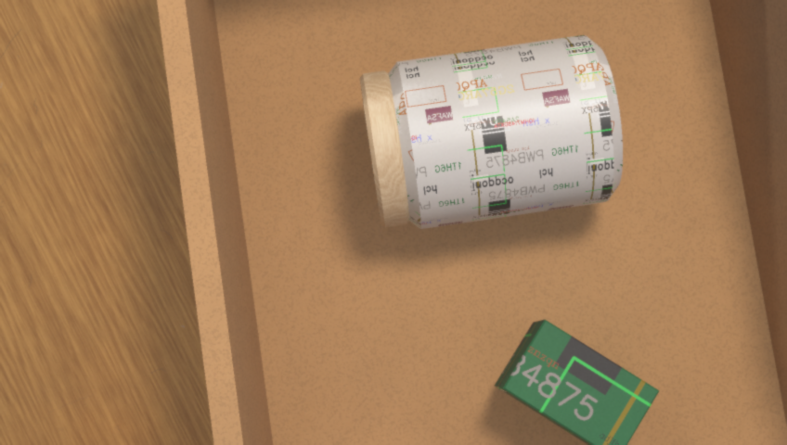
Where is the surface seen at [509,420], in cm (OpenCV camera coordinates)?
(6.2, 10.7, 64.3)

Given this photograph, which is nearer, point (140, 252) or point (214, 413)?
point (214, 413)

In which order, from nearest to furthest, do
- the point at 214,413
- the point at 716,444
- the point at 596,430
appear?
the point at 214,413
the point at 596,430
the point at 716,444

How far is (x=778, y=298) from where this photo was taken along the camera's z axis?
2.052ft

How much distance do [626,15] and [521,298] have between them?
0.170 m

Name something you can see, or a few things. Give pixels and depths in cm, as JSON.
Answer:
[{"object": "box", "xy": [575, 387], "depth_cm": 59.1}]

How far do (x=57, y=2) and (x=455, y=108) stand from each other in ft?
0.822

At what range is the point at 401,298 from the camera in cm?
65.1

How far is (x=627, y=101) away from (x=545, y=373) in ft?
0.550

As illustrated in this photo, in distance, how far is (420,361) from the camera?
0.647m

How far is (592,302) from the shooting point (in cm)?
65.0

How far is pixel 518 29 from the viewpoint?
66.7 cm

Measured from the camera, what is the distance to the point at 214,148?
1.898 ft

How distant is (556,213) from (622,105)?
71mm

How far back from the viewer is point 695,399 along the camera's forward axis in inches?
25.36

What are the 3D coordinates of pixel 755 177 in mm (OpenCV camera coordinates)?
(192, -24, 633)

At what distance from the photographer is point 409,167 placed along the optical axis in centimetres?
57.7

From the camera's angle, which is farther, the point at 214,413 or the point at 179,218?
the point at 179,218
